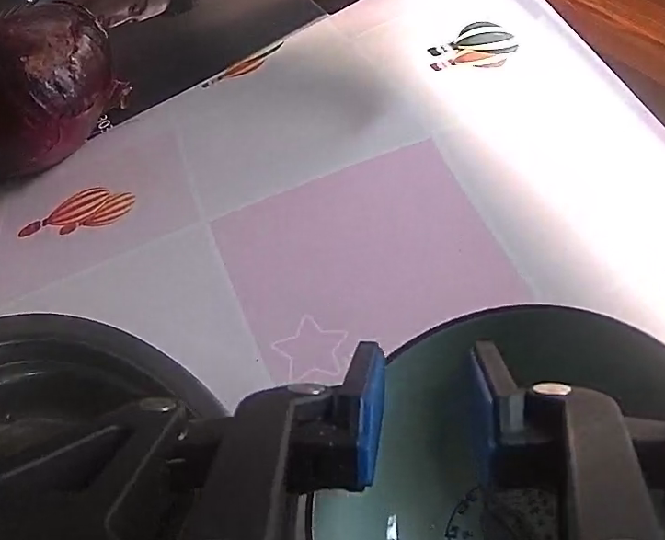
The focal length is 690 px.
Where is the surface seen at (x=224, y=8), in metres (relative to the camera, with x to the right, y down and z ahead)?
(-0.075, -0.171, 0.429)

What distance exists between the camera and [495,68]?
0.313 meters

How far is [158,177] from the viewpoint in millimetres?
304

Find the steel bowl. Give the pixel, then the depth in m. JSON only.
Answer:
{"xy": [22, 397], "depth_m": 0.208}

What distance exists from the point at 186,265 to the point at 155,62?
0.201 m

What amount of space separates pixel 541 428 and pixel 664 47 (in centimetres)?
74.5

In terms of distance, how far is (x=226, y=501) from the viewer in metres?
0.075

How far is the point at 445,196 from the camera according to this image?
0.887 ft

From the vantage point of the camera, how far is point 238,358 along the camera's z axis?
244 millimetres

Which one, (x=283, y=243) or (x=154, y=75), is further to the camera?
(x=154, y=75)

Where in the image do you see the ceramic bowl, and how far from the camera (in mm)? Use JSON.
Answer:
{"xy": [592, 362], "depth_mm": 169}

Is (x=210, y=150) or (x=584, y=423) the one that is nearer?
(x=584, y=423)

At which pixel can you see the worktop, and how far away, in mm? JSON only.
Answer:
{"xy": [370, 232], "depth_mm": 265}

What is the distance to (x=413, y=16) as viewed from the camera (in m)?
0.348

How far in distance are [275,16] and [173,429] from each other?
0.371 metres

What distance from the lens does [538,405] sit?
0.335ft

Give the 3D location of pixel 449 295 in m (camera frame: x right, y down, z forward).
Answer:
(0.042, 0.010, 0.248)

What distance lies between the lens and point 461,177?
275 mm

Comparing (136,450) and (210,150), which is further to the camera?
(210,150)

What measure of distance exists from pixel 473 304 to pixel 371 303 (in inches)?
1.46
